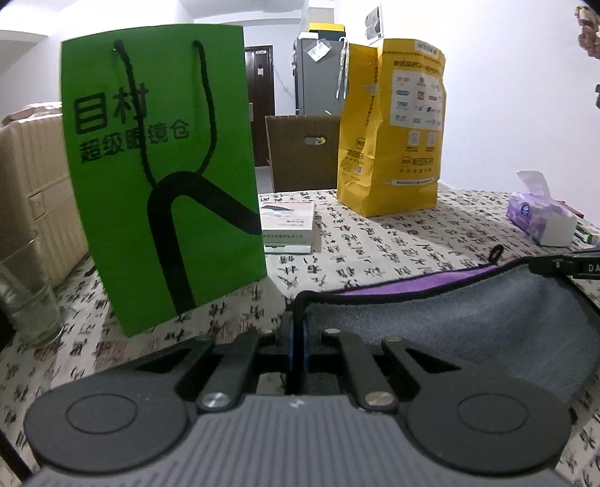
Say how far the yellow paper bag at <390, 127> is from the green paper bag at <161, 176>. Report lengths in cm. Roughly is fine. Leave out the unit. 34
From this vantage point, how far off is the yellow paper bag at <390, 127> (cm)? Roughly is fine. Leave out the unit. 39
Find the distance between the table at <387, 246> and the camera. Report lengths in cm. Roughly is fine. Leave out the unit. 37
distance from point <155, 85> to point <465, 133> (cm)? Roughly is fine. Leave out the unit. 131
How far off is the green paper bag at <161, 176> from whoever took this picture (cm)? Roughly is fine. Leave out the unit. 21
What distance separates the white box at <289, 229> from the camera (cm)? Roughly is fine. Leave out the unit. 38
Figure out whether point <258, 20> or point <329, 139> is nearer the camera. point <329, 139>
